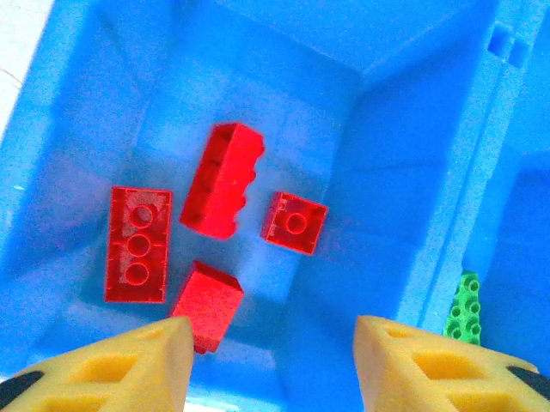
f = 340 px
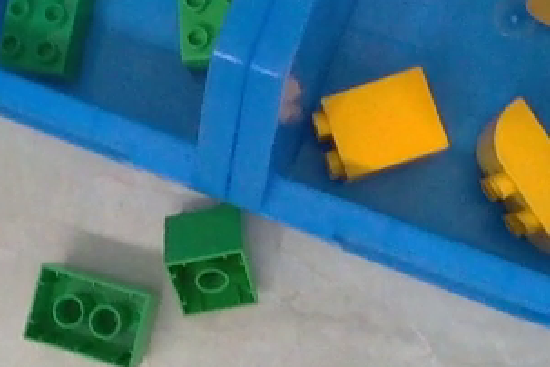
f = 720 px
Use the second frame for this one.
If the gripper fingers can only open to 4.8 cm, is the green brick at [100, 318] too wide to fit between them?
No
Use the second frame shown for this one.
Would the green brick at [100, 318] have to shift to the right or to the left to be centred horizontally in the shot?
right
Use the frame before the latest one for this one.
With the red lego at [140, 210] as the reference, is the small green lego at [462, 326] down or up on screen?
down
